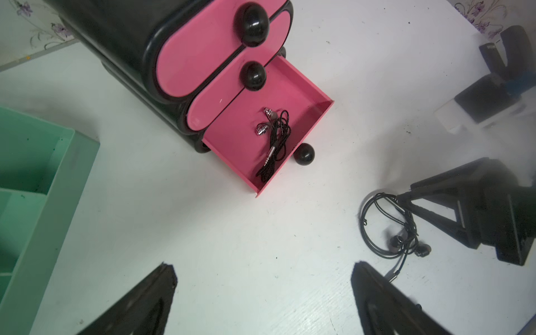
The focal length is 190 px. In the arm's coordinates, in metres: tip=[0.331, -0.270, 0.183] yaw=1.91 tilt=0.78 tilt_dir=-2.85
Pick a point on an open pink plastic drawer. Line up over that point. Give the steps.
Open pink plastic drawer: pixel (237, 139)
Spot straight below the gripper: (258, 244)
Error right in the image ~ -0.033 m
Error up in the image ~ 0.142 m
Image right, in the arm's axes = (cos(yaw), sin(yaw)) = (cos(1.91), sin(1.91)) = (-0.333, 0.943)
Image up, in the arm's axes = (-sin(yaw), cos(yaw)) = (-0.943, -0.333)
Move = error right * image right + error up * image up = -0.033 * (-0.333, 0.943) + 0.142 * (-0.943, -0.333) = (-0.123, -0.078) m
Goal = tip + move = (0.331, -0.270) + (-0.123, -0.078) = (0.208, -0.348) m
Distance to move = sqrt((-0.123)**2 + (-0.078)**2) = 0.146 m
Already lined up (within 0.02 m)? 0.146 >= 0.02, so no
